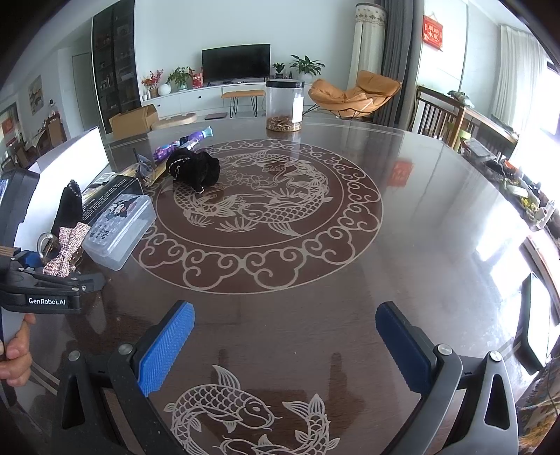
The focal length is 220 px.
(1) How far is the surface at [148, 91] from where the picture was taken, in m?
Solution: Somewhere near 2.127 m.
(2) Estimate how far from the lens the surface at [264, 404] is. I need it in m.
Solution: The camera is 0.119 m from the surface at [264, 404].
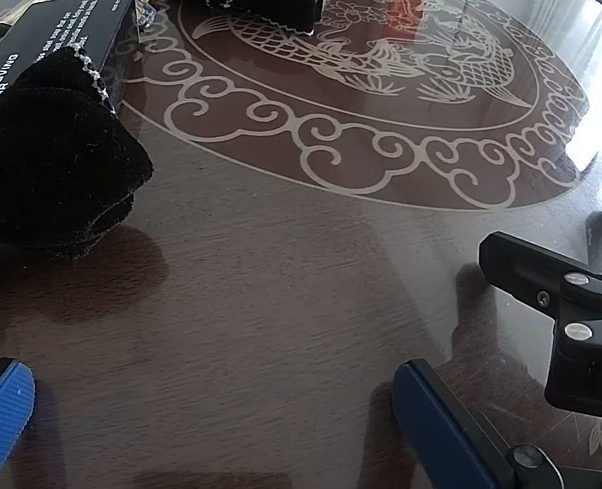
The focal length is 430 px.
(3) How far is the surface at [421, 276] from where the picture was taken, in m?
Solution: Somewhere near 0.150 m.
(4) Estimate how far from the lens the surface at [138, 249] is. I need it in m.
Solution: The camera is 0.137 m from the surface at [138, 249].
